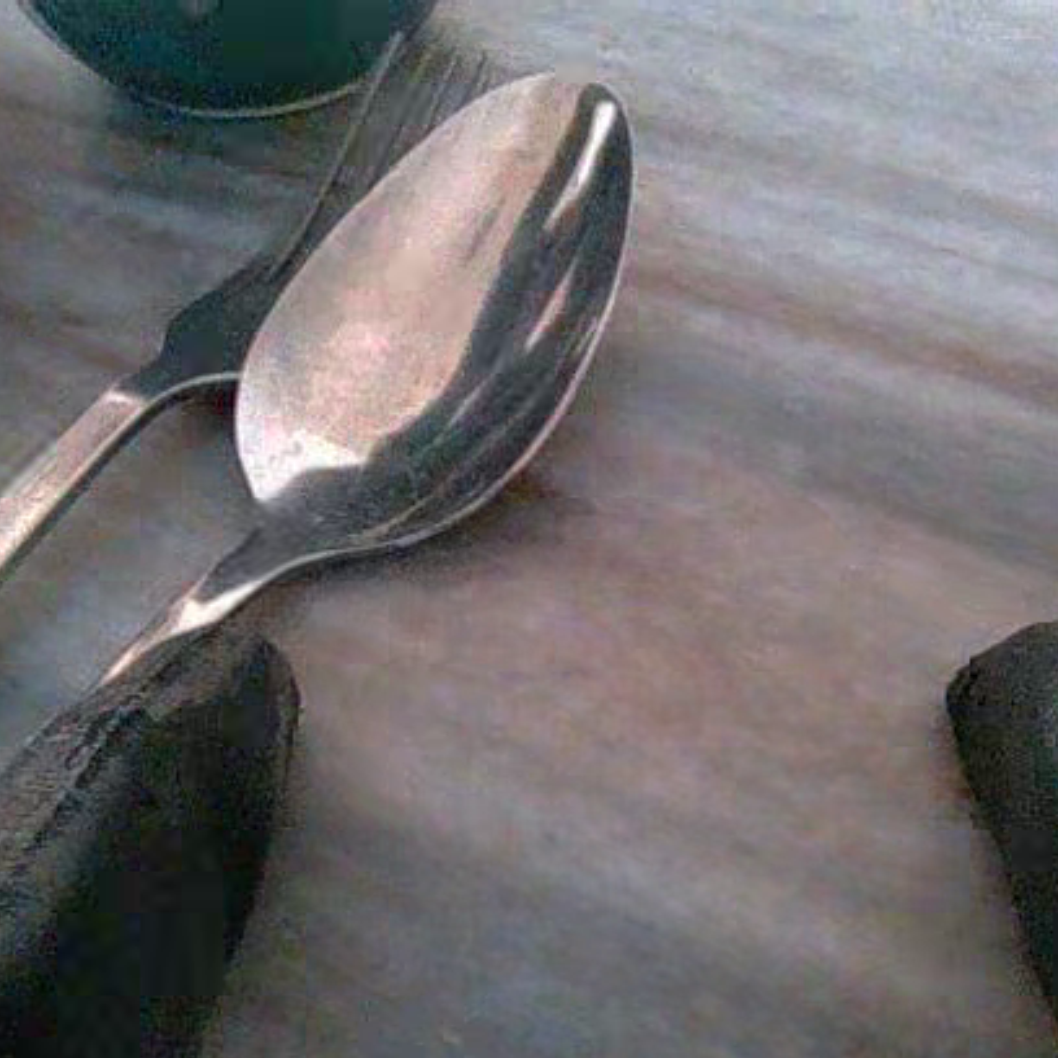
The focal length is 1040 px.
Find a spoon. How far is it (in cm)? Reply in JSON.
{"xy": [426, 351], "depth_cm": 11.2}
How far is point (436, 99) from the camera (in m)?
0.160
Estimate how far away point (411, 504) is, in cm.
11.3
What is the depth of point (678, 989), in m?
0.092
